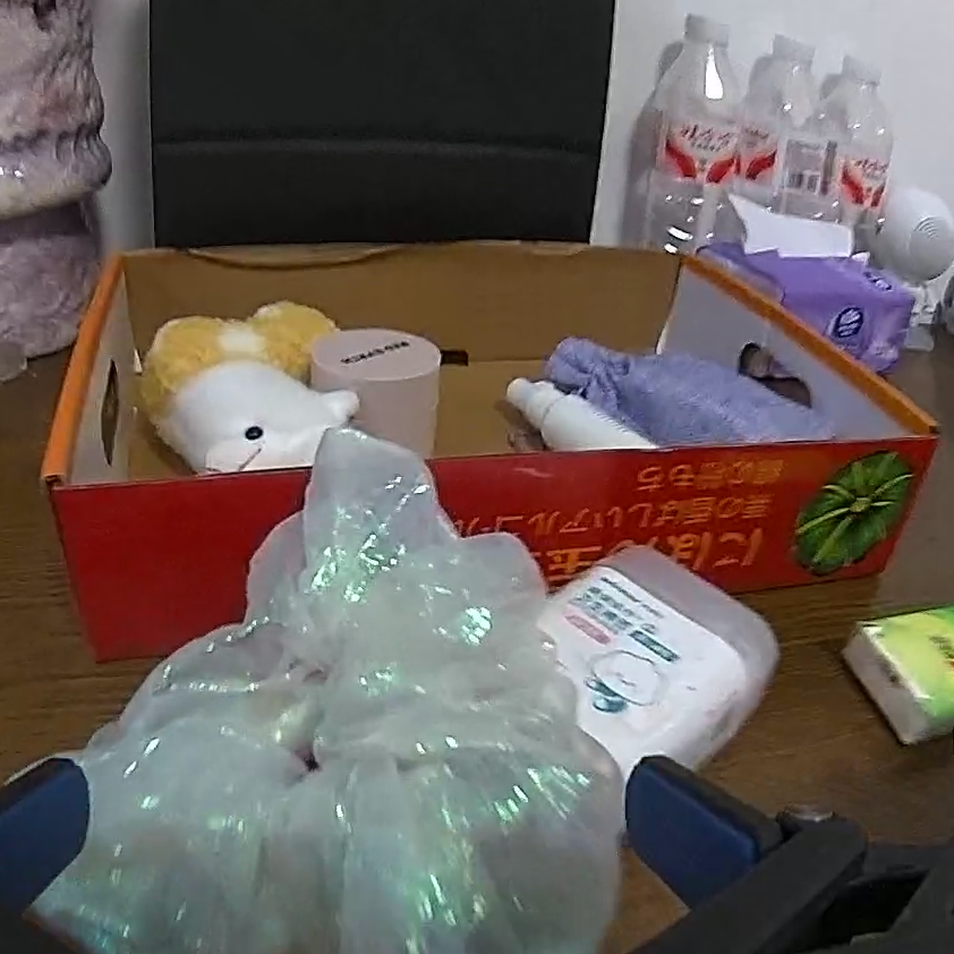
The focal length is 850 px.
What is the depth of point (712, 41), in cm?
46.1
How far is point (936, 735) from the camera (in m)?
0.240
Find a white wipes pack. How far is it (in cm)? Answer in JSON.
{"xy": [663, 658], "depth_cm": 21.6}
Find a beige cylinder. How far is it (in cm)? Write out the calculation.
Position in the image: (376, 386)
Edge pixels: (311, 379), (439, 398)
Size in pixels = √((439 − 311)² + (398 − 379)²) = 129 px
Actual size ≈ 5.4 cm
Depth = focal length × actual size / size in pixels = 850 × 5.4 / 129 = 35.6 cm
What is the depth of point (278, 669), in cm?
16.4
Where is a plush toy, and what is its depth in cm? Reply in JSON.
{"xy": [244, 398], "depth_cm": 32.0}
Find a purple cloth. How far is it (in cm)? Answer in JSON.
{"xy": [686, 392], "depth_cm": 36.7}
